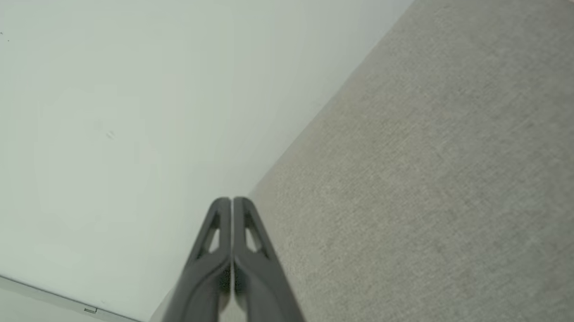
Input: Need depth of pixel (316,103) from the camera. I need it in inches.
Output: 26.6 in
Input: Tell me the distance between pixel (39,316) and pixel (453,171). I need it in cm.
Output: 117.6 cm
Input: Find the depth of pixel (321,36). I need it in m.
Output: 0.614 m
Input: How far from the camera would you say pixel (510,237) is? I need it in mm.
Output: 187 mm
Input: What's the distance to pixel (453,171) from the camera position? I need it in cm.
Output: 23.3 cm
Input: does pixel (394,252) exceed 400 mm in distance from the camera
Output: No
